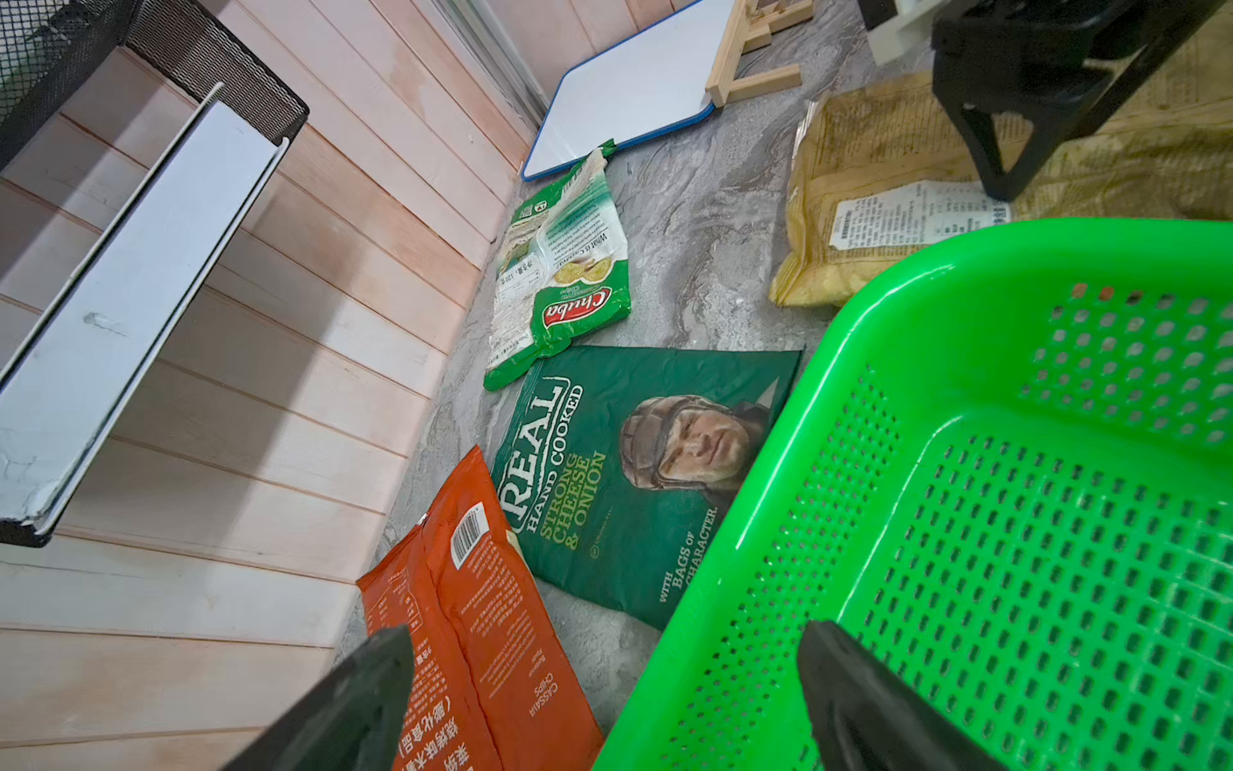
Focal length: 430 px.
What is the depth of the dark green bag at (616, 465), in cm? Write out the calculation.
Physical size ≈ 19.1 cm
Edge pixels: (557, 585), (675, 350)
Apparent size = √((675 − 557)² + (585 − 350)²) = 263 px
Depth = focal length × physical size ÷ apparent size = 430 × 19.1 ÷ 263 = 31.2 cm
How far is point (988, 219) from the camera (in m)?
0.27
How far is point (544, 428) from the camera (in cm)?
38.1
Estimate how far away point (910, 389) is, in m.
0.21
